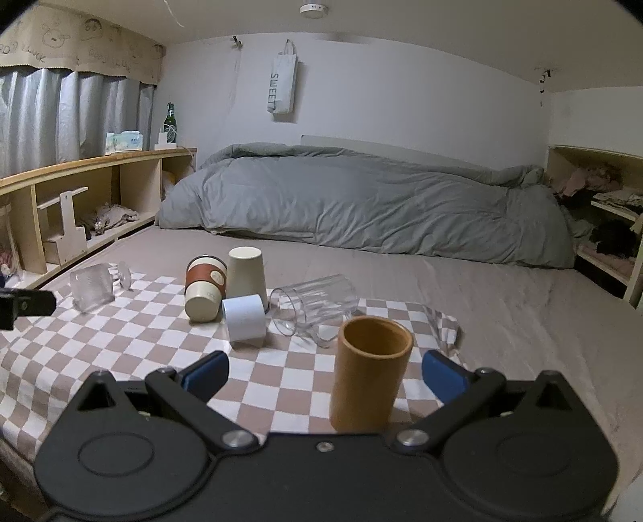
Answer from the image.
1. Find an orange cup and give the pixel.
(x=372, y=372)
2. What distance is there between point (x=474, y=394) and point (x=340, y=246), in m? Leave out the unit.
1.047
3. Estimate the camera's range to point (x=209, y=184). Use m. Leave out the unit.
1.082
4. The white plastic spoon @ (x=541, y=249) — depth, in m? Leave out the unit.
No white plastic spoon in view.
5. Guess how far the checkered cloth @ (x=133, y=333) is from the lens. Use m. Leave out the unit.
0.395
